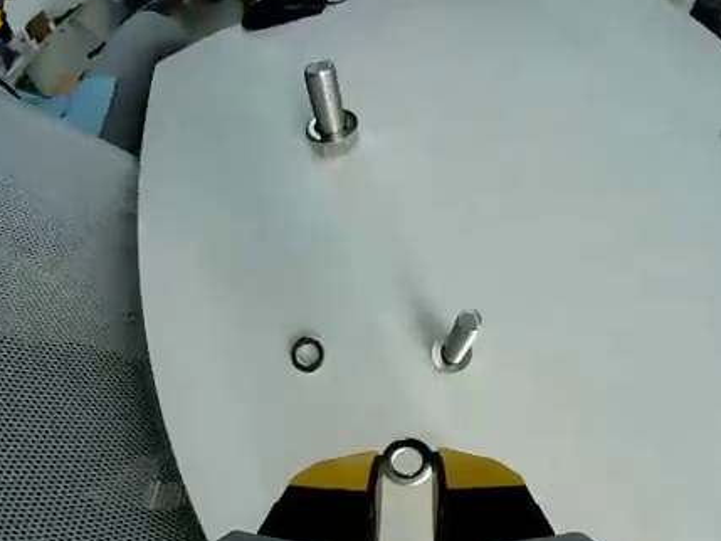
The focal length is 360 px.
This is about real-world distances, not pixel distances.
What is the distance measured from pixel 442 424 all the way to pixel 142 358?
0.691ft

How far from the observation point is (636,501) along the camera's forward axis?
0.386 feet

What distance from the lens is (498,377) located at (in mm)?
162

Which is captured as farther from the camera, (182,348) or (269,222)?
(269,222)

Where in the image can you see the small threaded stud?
[459,340]

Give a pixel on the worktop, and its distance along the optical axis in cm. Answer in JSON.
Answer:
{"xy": [634, 227], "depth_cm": 18.9}

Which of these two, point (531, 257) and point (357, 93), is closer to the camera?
point (531, 257)

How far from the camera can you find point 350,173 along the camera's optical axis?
0.754 ft

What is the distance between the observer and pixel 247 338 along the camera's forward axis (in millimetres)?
189

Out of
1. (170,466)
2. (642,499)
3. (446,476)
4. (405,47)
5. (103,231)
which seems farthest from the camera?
(405,47)

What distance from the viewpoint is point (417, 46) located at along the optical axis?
0.982 ft

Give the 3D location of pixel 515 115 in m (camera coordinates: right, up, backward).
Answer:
(0.118, 0.125, -0.242)

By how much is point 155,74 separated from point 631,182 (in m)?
0.546

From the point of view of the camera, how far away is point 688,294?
0.162 metres

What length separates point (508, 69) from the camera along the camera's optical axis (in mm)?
271

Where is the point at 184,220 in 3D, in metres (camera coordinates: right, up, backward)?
(-0.129, 0.038, -0.235)

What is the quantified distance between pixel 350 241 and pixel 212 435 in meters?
0.136

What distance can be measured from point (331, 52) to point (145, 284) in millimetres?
271

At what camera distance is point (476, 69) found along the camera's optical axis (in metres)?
0.273
